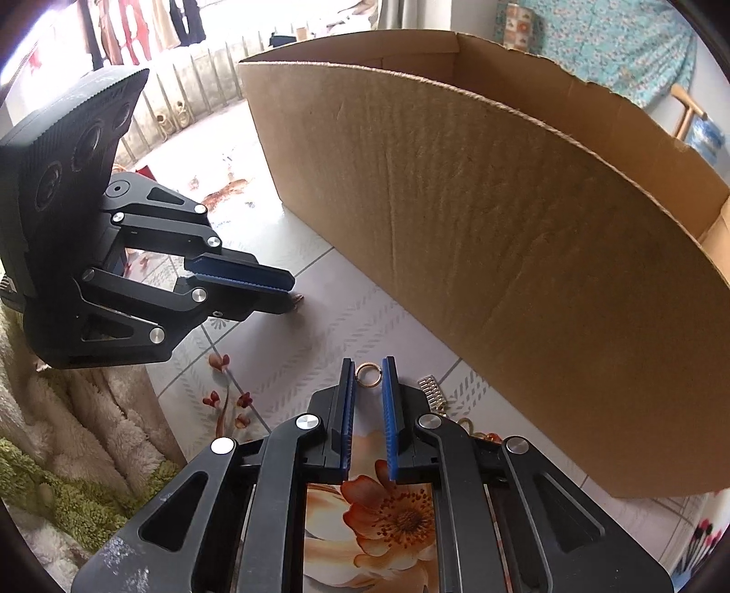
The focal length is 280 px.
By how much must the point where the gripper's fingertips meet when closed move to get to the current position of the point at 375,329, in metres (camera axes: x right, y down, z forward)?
(0.000, -0.022, 0.010)

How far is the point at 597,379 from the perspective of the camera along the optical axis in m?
0.06

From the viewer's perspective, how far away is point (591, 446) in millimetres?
81

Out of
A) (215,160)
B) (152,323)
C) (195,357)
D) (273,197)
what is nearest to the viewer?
(152,323)

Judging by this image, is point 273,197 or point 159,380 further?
point 273,197

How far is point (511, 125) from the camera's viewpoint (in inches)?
1.62

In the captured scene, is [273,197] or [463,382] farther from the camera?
[273,197]

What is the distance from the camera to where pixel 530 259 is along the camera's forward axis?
0.06 metres

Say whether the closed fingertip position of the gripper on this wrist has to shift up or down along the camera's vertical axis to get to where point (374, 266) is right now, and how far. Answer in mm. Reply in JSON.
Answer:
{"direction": "up", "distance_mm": 53}

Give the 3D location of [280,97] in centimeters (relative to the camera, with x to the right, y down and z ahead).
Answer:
(-4.1, -8.9, 9.5)

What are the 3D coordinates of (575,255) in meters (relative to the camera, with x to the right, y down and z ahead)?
(0.044, -0.010, 0.049)

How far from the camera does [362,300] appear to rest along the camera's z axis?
0.15 metres

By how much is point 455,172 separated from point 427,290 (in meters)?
0.06

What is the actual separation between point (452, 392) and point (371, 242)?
78 millimetres

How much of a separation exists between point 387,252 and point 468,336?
0.162ft

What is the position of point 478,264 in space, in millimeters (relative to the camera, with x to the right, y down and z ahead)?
(31, -10, 78)

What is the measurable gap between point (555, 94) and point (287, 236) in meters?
0.25

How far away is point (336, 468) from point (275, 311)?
8.1 centimetres

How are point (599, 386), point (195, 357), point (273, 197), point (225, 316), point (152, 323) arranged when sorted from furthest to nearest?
1. point (273, 197)
2. point (195, 357)
3. point (225, 316)
4. point (152, 323)
5. point (599, 386)

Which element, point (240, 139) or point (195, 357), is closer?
point (195, 357)

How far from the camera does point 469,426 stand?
4.42 inches

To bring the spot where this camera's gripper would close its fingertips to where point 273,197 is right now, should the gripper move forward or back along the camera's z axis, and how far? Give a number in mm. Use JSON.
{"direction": "forward", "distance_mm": 71}

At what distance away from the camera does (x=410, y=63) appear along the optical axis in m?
0.16

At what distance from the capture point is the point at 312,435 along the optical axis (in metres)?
0.07

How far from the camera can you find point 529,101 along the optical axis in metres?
0.17

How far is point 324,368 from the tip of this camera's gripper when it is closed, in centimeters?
2.5

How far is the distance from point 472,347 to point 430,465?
0.06m
